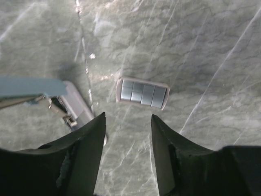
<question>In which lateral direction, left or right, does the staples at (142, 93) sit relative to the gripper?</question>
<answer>right</answer>
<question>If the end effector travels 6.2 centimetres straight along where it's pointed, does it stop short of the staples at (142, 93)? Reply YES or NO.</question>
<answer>NO</answer>
